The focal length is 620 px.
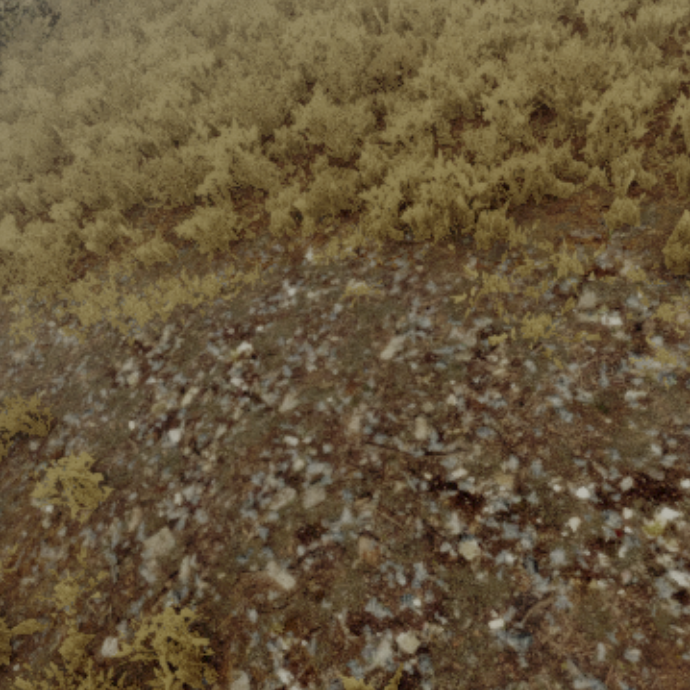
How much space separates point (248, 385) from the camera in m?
5.52

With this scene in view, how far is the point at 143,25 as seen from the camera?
9472 mm

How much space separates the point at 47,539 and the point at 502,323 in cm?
432

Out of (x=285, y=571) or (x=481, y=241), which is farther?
(x=481, y=241)

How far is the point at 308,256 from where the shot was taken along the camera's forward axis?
6.29m

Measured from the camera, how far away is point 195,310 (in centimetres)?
626

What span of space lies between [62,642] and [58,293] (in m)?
4.20

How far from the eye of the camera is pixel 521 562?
4.17 m

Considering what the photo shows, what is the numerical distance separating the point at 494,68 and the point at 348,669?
5771 millimetres

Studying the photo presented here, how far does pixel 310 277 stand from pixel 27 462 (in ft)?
10.9

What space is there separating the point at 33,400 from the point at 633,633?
501 centimetres

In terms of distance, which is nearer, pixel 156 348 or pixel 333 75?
pixel 156 348

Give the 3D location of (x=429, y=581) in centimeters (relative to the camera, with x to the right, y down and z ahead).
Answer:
(54, 159, 421)

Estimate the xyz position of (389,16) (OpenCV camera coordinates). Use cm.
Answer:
(49, -410, 801)

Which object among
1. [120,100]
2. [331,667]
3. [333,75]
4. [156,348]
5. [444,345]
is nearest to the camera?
[331,667]

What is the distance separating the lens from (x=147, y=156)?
821 cm

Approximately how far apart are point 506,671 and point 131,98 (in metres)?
8.10

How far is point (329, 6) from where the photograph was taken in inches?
339

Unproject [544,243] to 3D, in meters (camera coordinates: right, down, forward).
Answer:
(1.66, -0.86, 5.65)

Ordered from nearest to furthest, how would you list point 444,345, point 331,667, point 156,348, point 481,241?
1. point 331,667
2. point 444,345
3. point 481,241
4. point 156,348

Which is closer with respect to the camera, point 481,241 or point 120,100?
point 481,241

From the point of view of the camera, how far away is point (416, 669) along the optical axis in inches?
154

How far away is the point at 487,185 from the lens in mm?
5678
